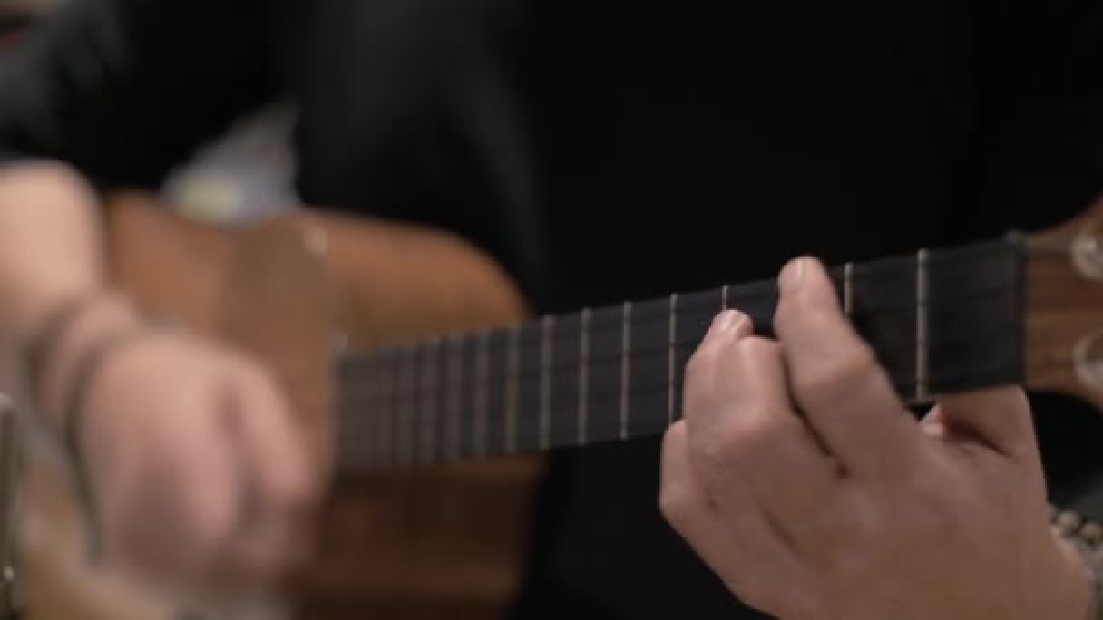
how long is the bracelet at column 77, row 417 actually, not in the image
Use a full sentence. -> End to end, the bracelet at column 77, row 417 spans about 68 millimetres.
Need depth of the bracelet at column 77, row 417 from the camera. Use a full sentence. -> The depth of the bracelet at column 77, row 417 is 659 millimetres.
